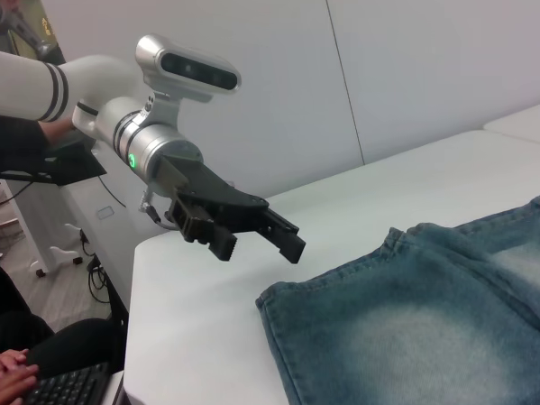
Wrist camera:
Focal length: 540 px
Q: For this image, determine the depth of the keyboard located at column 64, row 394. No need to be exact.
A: about 845 mm
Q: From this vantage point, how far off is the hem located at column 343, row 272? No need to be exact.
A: about 556 mm
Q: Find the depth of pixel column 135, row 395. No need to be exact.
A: about 473 mm
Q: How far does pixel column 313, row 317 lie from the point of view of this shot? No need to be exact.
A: about 500 mm
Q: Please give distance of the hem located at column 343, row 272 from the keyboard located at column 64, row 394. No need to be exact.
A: about 534 mm
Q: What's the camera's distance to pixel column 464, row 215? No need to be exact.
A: about 620 mm
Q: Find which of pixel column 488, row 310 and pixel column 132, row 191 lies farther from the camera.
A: pixel column 132, row 191
